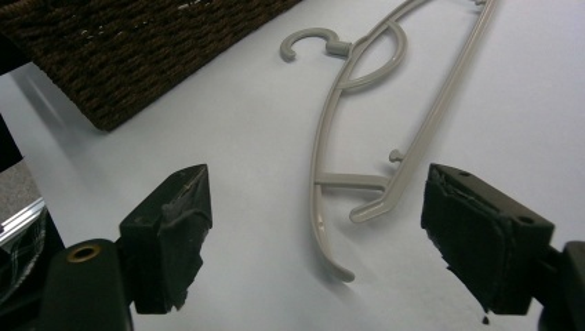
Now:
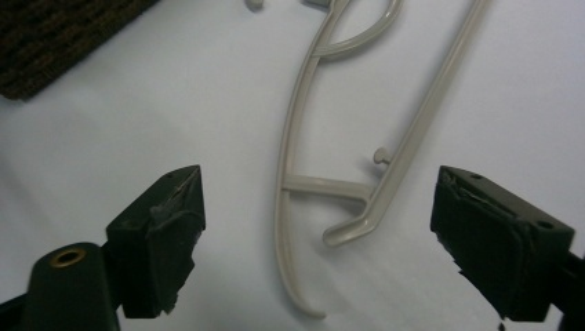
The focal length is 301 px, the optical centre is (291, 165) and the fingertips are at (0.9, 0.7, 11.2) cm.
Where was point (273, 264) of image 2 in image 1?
[308, 244]
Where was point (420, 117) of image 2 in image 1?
[426, 127]
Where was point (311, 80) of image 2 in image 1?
[336, 106]
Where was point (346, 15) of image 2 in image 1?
[362, 60]
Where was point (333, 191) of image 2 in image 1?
[356, 181]
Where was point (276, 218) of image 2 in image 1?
[310, 205]
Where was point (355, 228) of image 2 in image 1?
[375, 208]
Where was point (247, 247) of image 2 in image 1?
[285, 233]
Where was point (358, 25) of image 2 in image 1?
[371, 66]
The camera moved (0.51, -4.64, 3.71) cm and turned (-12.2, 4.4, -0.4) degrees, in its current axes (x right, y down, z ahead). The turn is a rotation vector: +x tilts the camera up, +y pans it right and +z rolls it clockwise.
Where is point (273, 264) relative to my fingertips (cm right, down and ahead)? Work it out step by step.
Same point in image 1: (308, 244)
Lens distortion: small
Without the rotation = (308, 244) rotated by (12.2, -4.4, 0.4) degrees = (284, 178)
Disparity in y = 178 − 264 = -86 px
Pixels from centre = 178 − 165 = 13 px
Depth = (focal length × move down − pixels from centre × move ahead) ÷ disparity = (301 × (-4.64) − 13 × 3.71) ÷ (-86) = (-1396.64 − 48.23) ÷ (-86) = -1444.87 ÷ (-86) = 16.8 cm
Right of the camera = (x − centre x) × depth ÷ focal length = (273 − 291) × 16.8 ÷ 301 = -1.0 cm
Down from the camera = (y − centre y) × depth ÷ focal length = (264 − 165) × 16.8 ÷ 301 = 5.5 cm
From the fingertips = (right, down, depth) − fingertips = (-1.0, 5.5, 16.8) − (0.9, 0.7, 11.2) = (-1.9, 4.8, 5.6) cm
Between the fingers? no
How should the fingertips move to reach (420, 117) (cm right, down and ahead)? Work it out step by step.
Same point in image 1: (426, 127)
Lens distortion: small
Without the rotation = (426, 127) rotated by (12.2, -4.4, 0.4) degrees = (405, 62)
Disparity in y = 62 − 117 = -55 px
Pixels from centre = 62 − 165 = -103 px
Depth = (focal length × move down − pixels from centre × move ahead) ÷ disparity = (301 × (-4.64) − (-103) × 3.71) ÷ (-55) = (-1396.64 − (-382.13)) ÷ (-55) = -1014.51 ÷ (-55) = 18.4 cm
Right of the camera = (x − centre x) × depth ÷ focal length = (420 − 291) × 18.4 ÷ 301 = 7.9 cm
Down from the camera = (y − centre y) × depth ÷ focal length = (117 − 165) × 18.4 ÷ 301 = -2.9 cm
From the fingertips = (right, down, depth) − fingertips = (7.9, -2.9, 18.4) − (0.9, 0.7, 11.2) = (7.0, -3.6, 7.2) cm
Between the fingers? no
